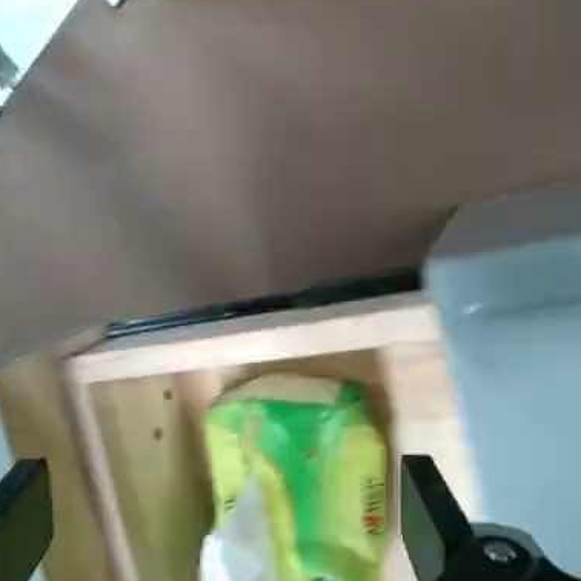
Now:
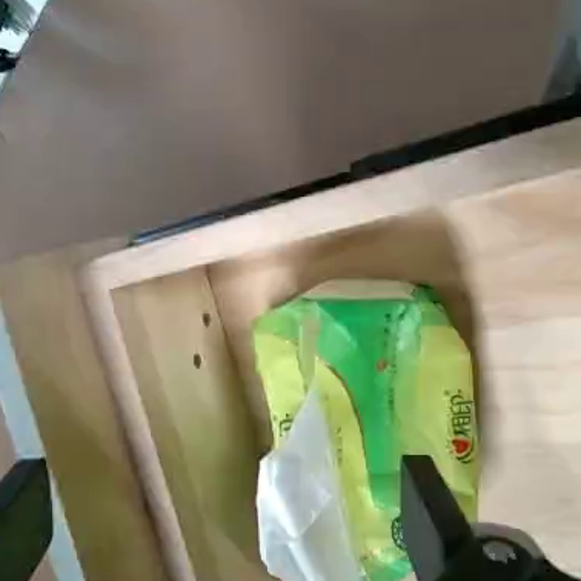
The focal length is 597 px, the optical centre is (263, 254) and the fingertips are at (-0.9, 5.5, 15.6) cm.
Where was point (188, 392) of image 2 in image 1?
[148, 465]
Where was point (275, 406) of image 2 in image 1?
[221, 488]
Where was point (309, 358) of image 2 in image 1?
[251, 449]
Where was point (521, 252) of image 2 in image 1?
[427, 364]
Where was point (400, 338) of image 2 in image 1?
[325, 435]
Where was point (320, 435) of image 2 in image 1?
[257, 513]
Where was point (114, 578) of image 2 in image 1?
out of view
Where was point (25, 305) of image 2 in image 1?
[17, 399]
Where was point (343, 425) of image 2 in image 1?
[276, 504]
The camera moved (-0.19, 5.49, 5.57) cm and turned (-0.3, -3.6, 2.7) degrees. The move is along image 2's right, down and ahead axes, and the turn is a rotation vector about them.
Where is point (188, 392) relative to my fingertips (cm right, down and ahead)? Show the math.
Same point in image 1: (148, 465)
Lens distortion: small
Without the rotation = (148, 465) rotated by (0.3, 3.6, -2.7) degrees = (196, 464)
Parallax in y = 464 - 392 = 72 px
Pixels from centre = 464 - 254 = 210 px
Depth = (focal length × move down - pixels from centre × move ahead) / parallax = (597 × 5.49 - 210 × 5.57) / 72 = (3277.53 - 1169.7) / 72 = 2107.83 / 72 = 29.3 cm
Right of the camera = (x - centre x) × depth / focal length = (188 - 263) × 29.3 / 597 = -3.7 cm
Down from the camera = (y - centre y) × depth / focal length = (392 - 254) × 29.3 / 597 = 6.8 cm
Offset = (right, down, depth) - fingertips = (-3.7, 6.8, 29.3) - (-0.9, 5.5, 15.6) = (-2.8, 1.3, 13.7) cm
Between the fingers? no
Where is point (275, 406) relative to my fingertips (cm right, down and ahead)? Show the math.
Same point in image 1: (221, 488)
Lens distortion: small
Without the rotation = (221, 488) rotated by (0.3, 3.6, -2.7) degrees = (270, 485)
Parallax in y = 485 - 406 = 79 px
Pixels from centre = 485 - 254 = 231 px
Depth = (focal length × move down - pixels from centre × move ahead) / parallax = (597 × 5.49 - 231 × 5.57) / 79 = (3277.53 - 1286.67) / 79 = 1990.86 / 79 = 25.2 cm
Right of the camera = (x - centre x) × depth / focal length = (275 - 263) × 25.2 / 597 = 0.5 cm
Down from the camera = (y - centre y) × depth / focal length = (406 - 254) × 25.2 / 597 = 6.4 cm
Offset = (right, down, depth) - fingertips = (0.5, 6.4, 25.2) - (-0.9, 5.5, 15.6) = (1.4, 0.9, 9.6) cm
Between the fingers? no
